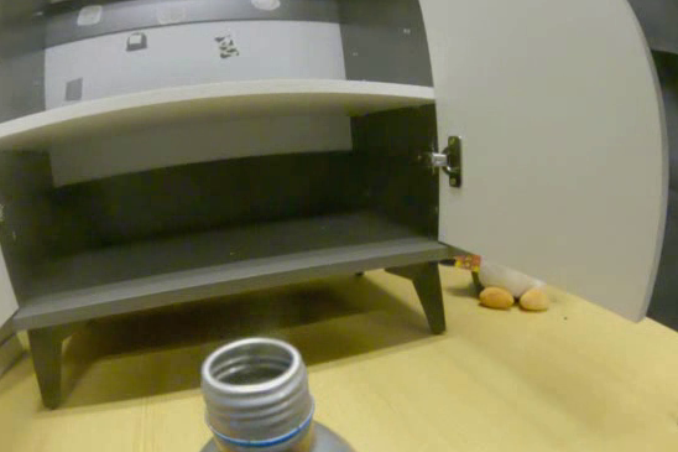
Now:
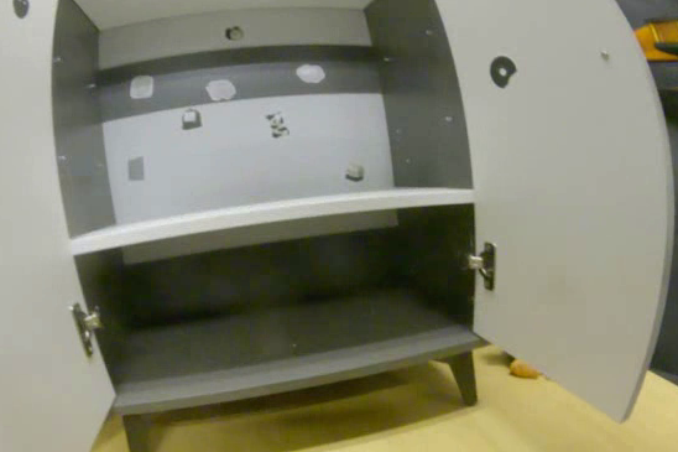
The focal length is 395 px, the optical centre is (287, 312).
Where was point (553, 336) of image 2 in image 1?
[536, 229]
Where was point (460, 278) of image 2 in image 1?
[422, 184]
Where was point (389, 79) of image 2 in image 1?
[347, 11]
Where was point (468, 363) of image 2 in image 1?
[434, 291]
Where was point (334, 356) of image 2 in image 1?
[276, 261]
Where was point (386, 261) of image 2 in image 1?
[340, 186]
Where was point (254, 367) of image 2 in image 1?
[181, 274]
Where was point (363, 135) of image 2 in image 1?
[316, 58]
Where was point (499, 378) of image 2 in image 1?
[469, 309]
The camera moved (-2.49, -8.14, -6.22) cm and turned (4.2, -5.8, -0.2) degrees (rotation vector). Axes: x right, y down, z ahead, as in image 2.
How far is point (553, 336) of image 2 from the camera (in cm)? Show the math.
Same point in image 1: (536, 229)
Lens distortion: too large to triangulate
Depth ≈ 31.2 cm
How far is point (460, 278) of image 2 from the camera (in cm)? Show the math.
Same point in image 1: (422, 184)
Lens distortion: too large to triangulate
Depth ≈ 46.2 cm
